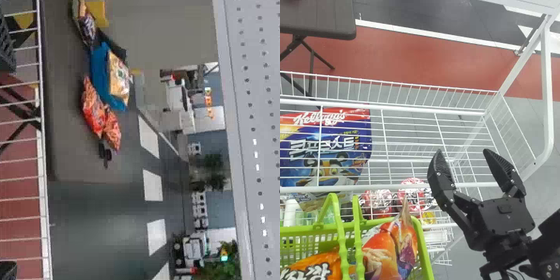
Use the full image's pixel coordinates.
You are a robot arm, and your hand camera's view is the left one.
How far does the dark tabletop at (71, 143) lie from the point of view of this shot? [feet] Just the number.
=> 4.4
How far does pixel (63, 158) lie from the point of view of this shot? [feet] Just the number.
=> 4.2
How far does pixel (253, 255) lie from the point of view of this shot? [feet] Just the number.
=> 1.4
